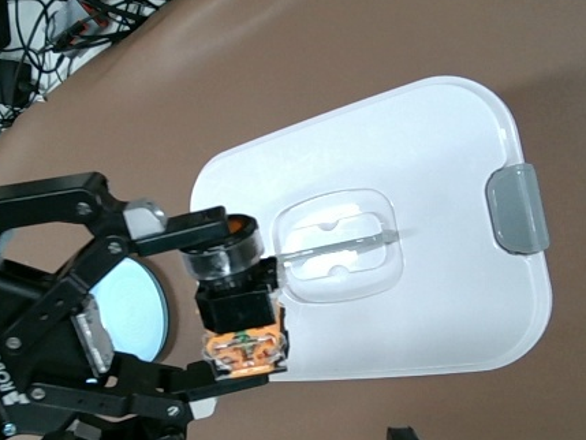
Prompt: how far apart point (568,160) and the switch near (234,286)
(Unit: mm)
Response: 423

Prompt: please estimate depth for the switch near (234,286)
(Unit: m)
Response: 0.217

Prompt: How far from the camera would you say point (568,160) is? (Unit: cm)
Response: 51.6

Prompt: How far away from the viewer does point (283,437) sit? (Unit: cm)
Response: 69.4

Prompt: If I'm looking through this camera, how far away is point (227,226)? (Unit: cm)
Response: 21.3

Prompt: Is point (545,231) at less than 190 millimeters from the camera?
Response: no

